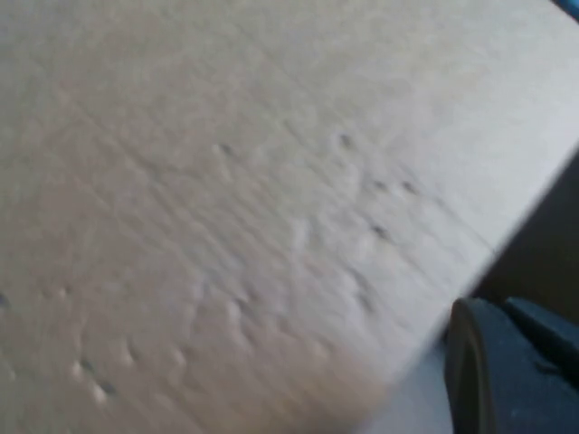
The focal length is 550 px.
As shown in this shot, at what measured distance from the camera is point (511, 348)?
94 millimetres

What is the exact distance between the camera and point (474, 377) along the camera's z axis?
3.80 inches

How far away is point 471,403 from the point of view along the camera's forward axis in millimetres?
100

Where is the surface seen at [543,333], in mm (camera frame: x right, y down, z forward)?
(45, 20, 99)

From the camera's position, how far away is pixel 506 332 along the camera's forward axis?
0.10 metres

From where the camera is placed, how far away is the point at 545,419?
7.4cm

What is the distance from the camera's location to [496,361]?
9.0 centimetres

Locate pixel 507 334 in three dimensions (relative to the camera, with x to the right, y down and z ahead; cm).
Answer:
(3.8, 2.0, 9.9)

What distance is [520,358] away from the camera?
9.1cm

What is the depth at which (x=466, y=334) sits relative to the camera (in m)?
0.10

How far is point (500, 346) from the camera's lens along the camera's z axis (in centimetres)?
9.4
